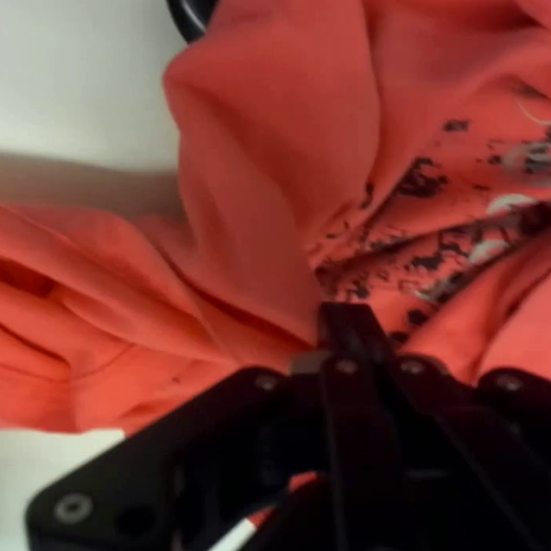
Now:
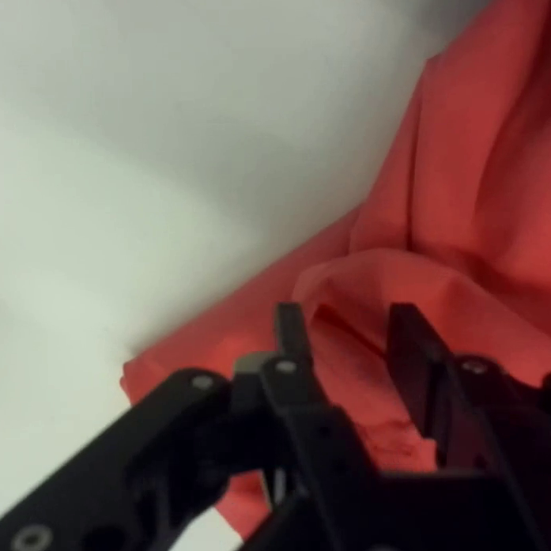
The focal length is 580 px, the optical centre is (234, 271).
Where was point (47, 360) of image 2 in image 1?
hidden
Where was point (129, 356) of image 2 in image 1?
hidden
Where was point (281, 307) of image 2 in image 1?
on the gripper
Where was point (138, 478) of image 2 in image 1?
on the gripper
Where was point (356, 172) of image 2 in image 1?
hidden
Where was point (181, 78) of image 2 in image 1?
hidden
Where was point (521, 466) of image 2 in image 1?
on the gripper
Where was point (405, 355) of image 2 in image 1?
on the gripper
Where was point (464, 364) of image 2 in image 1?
on the gripper
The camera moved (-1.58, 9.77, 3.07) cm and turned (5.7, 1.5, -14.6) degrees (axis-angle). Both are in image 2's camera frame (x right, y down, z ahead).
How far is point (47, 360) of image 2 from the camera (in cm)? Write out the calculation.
In image 1: hidden, so can't triangulate
Depth by eye ≈ 25.7 cm
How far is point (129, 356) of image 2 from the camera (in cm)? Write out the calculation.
In image 1: hidden, so can't triangulate
Depth by eye ≈ 25.5 cm
